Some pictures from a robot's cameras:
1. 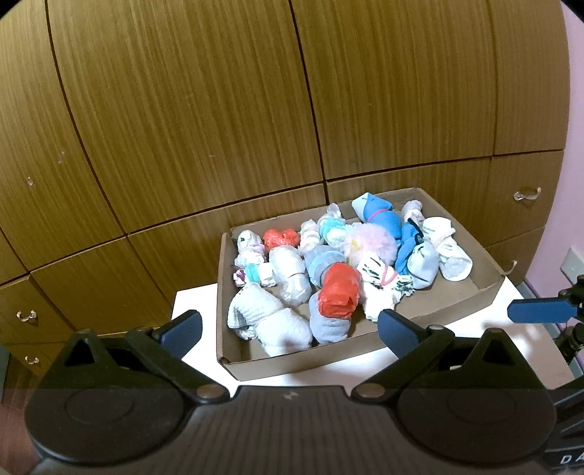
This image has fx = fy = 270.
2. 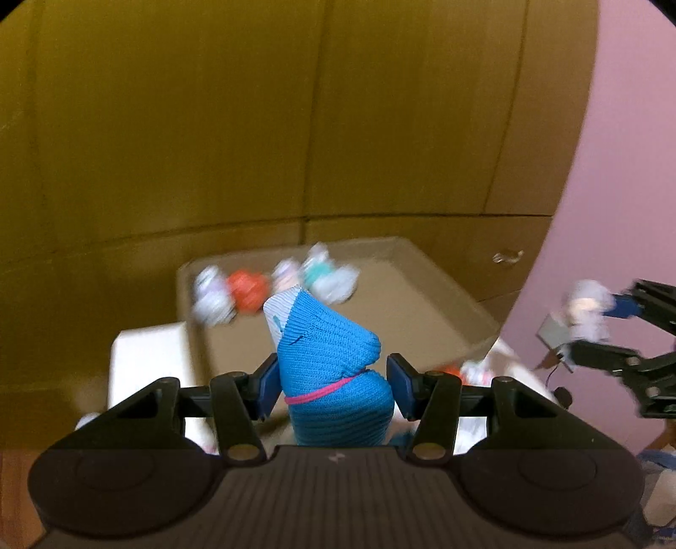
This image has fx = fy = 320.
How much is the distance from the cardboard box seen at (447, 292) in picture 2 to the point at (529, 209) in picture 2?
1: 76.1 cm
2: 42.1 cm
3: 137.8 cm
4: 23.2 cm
2: 42.1 cm
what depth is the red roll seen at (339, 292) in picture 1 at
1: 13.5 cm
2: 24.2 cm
2: 24.2 cm
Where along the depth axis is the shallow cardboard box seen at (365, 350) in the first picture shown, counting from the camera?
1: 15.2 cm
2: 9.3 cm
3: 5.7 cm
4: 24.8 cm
4: 24.8 cm
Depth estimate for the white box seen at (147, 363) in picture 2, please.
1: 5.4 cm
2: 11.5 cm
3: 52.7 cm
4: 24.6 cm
4: 24.6 cm
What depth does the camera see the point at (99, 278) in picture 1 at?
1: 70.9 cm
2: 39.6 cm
2: 39.6 cm
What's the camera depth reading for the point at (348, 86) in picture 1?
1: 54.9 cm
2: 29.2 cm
2: 29.2 cm
